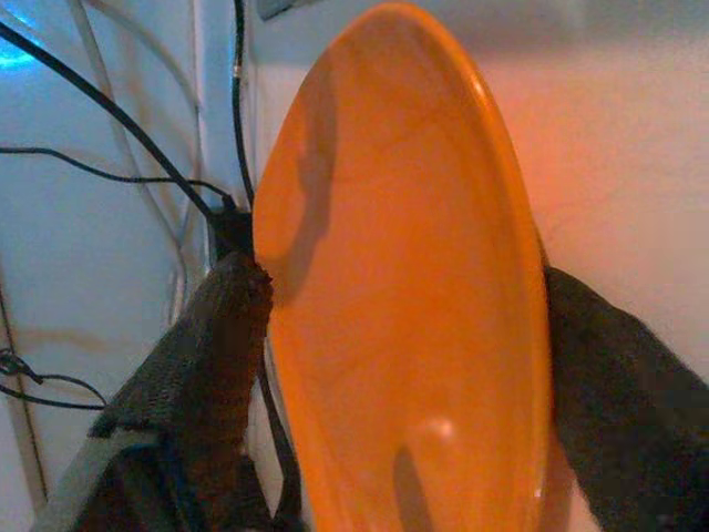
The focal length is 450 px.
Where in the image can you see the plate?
[399, 334]

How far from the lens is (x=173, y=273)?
39.4 cm

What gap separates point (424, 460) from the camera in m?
0.143

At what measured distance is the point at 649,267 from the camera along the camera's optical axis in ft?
0.249

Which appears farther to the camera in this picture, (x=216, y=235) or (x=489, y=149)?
(x=216, y=235)

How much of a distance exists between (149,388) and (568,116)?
8.9cm

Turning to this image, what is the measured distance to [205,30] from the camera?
0.334 meters

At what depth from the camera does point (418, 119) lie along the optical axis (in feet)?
0.378

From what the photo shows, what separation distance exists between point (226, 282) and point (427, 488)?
100 mm

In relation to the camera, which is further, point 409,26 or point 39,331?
point 39,331

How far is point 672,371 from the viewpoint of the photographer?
67mm

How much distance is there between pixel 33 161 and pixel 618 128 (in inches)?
14.70

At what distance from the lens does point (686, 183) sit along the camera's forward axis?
0.071 metres

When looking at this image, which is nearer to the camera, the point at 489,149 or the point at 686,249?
the point at 686,249

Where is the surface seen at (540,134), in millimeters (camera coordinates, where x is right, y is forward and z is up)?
(37, 91, 28)

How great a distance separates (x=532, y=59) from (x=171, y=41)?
32.7 cm

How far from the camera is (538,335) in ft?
0.275

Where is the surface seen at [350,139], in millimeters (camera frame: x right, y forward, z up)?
(-3, 162, 48)
